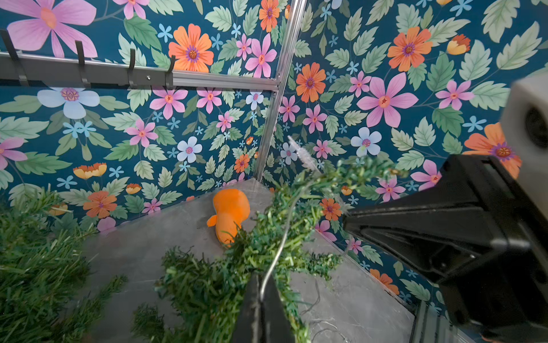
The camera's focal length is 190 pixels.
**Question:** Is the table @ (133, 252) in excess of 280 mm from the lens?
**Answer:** Yes.

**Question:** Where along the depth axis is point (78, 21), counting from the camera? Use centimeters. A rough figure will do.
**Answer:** 33 cm.

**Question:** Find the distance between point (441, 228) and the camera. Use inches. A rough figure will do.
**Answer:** 4 in.

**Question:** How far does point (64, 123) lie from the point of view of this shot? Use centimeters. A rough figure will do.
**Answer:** 39 cm.

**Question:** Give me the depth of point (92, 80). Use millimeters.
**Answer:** 358 mm.

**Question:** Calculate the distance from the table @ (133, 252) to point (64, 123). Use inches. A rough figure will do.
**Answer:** 13 in.

